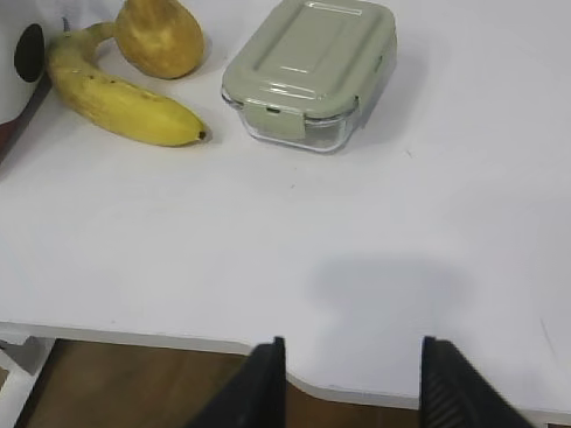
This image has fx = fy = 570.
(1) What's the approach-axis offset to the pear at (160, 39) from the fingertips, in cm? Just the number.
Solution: 40.8
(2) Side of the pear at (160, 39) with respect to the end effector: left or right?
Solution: left
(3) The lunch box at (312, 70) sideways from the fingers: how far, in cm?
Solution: left: 2.1
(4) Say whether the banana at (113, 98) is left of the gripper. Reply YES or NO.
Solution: YES.
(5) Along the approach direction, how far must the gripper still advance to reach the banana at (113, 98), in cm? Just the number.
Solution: 35.7
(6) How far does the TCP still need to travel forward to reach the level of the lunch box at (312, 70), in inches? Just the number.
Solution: 13.2
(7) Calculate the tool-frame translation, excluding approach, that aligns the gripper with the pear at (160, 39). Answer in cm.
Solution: left: 14.7 and up: 4.2
